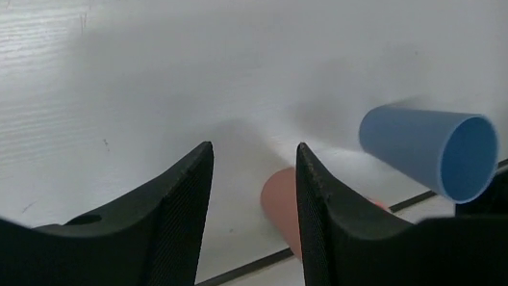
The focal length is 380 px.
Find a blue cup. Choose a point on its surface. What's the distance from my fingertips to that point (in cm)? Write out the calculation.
Where the fingertips would meet: at (252, 148), depth ≈ 14.9 cm
Blue cup: at (458, 157), depth ≈ 40.0 cm
Forward = object depth - fingertip depth = 40.0 - 14.9 = 25.1 cm
Right of the fingertips ≈ 20.9 cm
Down from the fingertips ≈ 3.9 cm
Straight-line distance = √(forward² + right² + down²) = √(25.1² + 20.9² + 3.9²) = 32.9 cm
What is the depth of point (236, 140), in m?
0.385
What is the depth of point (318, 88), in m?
0.420
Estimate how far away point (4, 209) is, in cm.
30.4
